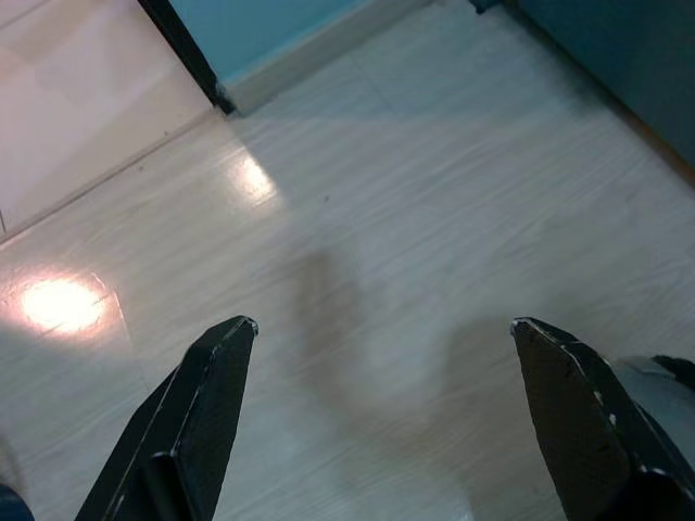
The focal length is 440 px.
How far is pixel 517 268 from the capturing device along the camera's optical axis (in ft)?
1.792

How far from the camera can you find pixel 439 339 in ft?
1.762

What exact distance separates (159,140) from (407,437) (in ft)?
2.042

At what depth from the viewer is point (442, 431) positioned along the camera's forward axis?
50.1 cm

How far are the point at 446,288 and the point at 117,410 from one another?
46.1cm

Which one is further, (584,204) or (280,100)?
(280,100)

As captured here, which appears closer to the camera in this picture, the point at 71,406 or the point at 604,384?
the point at 604,384

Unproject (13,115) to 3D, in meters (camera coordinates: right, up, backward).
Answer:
(-0.649, 0.279, -0.844)

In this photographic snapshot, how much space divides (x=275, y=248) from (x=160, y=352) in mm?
211

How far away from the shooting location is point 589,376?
3.03 inches

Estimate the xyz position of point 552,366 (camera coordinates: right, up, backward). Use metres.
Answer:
(0.042, -0.022, -0.091)

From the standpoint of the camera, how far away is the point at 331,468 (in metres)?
0.505

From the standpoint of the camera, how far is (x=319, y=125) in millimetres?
686

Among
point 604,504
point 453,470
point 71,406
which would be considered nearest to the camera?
point 604,504

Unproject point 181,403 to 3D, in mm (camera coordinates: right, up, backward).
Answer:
(-28, -24, -73)

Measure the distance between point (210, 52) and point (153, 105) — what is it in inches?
8.52

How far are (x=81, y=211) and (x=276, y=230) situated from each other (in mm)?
346

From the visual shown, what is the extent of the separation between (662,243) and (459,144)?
28.0 cm

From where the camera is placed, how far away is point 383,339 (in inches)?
21.68

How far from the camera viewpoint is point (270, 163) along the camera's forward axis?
2.233 feet

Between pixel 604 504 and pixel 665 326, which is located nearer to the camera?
pixel 604 504

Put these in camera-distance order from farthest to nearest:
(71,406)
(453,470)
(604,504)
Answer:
(71,406)
(453,470)
(604,504)

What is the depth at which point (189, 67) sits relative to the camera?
0.667 metres
